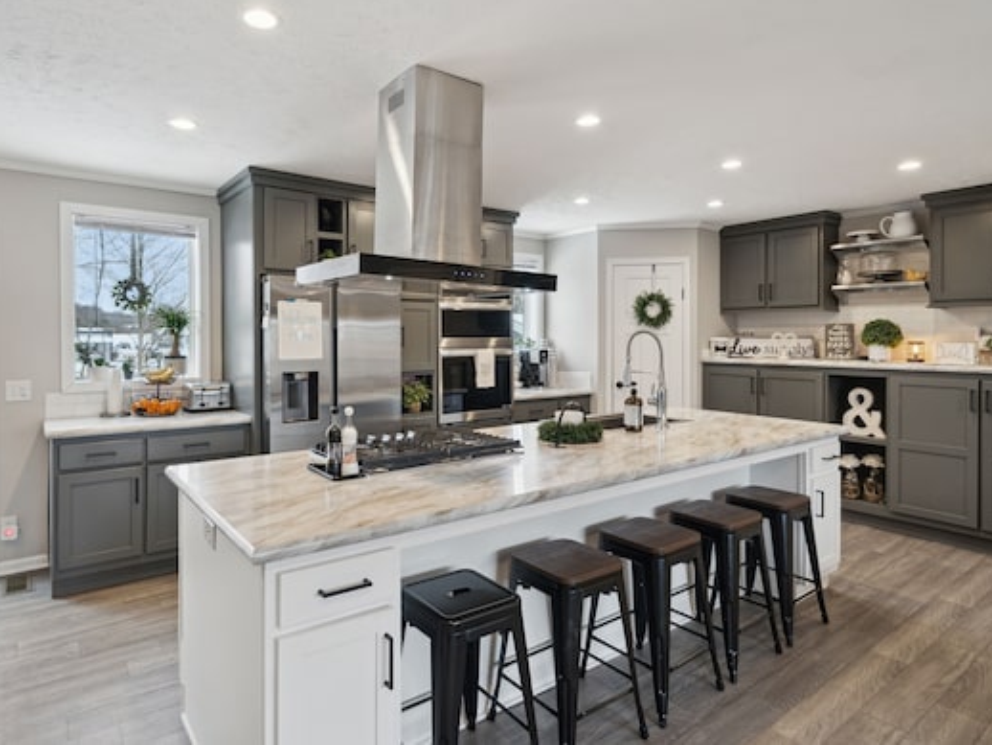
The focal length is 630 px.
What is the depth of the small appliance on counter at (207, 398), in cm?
412.9
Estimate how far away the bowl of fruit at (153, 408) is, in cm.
391.4
